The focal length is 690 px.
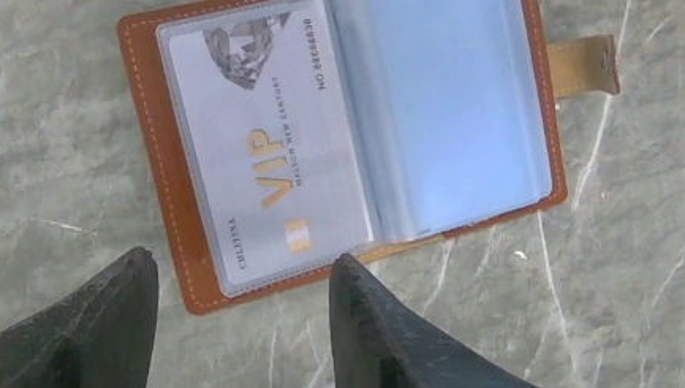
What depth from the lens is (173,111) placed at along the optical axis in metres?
0.222

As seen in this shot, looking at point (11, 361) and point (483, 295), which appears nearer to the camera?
point (11, 361)

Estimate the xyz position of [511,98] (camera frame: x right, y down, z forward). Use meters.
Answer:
(0.062, -0.035, 0.262)

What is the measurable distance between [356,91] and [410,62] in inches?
0.87

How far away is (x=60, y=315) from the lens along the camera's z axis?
9.8 centimetres

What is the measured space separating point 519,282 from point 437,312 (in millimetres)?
39

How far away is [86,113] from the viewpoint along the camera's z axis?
0.720 ft

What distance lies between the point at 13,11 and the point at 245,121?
0.272 ft

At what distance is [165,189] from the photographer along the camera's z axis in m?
0.224

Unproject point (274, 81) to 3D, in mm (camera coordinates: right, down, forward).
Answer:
(-24, -38, 231)

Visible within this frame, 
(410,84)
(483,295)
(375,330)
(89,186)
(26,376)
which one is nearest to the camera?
(26,376)

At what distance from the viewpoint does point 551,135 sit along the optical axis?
0.278 m

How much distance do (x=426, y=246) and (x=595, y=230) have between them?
0.079 metres

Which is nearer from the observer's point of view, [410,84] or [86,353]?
[86,353]

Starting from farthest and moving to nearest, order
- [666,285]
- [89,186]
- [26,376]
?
[666,285] > [89,186] > [26,376]

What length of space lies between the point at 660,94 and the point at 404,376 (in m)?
0.266

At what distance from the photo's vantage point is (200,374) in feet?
0.795

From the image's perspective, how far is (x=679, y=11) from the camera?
0.306 metres

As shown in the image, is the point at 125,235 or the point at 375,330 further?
the point at 125,235

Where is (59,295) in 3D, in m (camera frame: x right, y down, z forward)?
(-0.095, 0.034, 0.222)

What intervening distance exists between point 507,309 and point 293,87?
12.9 cm

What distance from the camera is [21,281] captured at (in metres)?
0.217

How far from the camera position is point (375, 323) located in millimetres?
101
